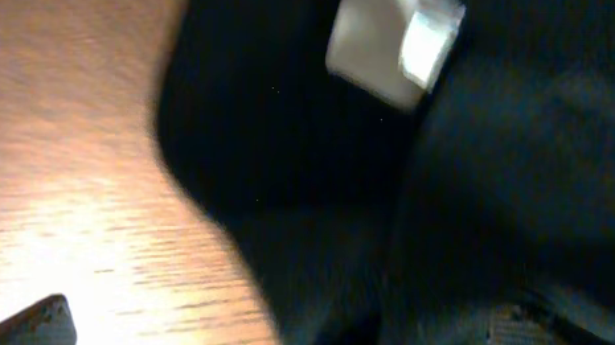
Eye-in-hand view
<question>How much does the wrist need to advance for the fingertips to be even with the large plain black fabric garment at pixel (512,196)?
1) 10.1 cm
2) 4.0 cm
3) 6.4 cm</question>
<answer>2</answer>
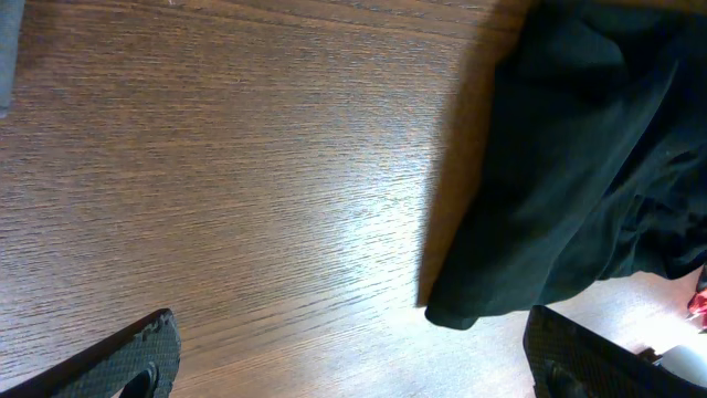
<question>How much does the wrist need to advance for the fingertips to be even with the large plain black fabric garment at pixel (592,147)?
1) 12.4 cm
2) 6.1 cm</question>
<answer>1</answer>
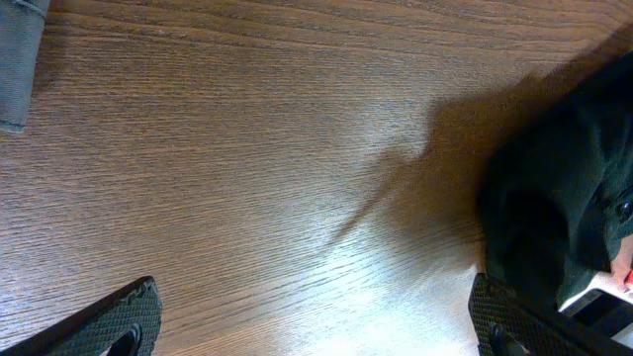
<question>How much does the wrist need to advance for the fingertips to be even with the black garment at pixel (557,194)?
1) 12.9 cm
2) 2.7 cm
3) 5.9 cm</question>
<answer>1</answer>
